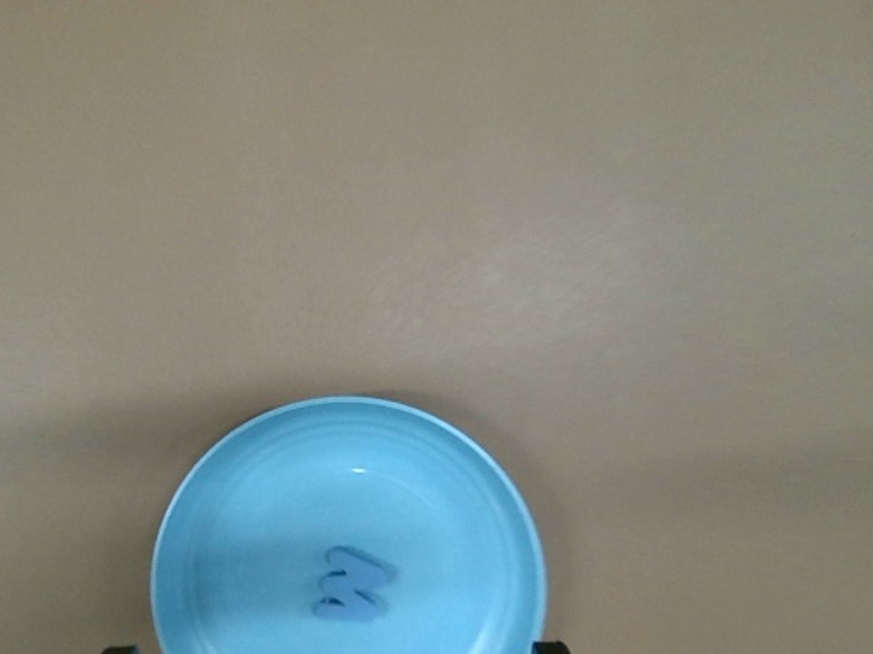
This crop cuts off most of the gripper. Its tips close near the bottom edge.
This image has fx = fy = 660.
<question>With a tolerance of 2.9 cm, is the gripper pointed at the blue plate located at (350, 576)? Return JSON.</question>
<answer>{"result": false}</answer>
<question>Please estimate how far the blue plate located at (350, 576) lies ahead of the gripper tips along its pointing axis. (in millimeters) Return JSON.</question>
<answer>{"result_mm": 177}</answer>
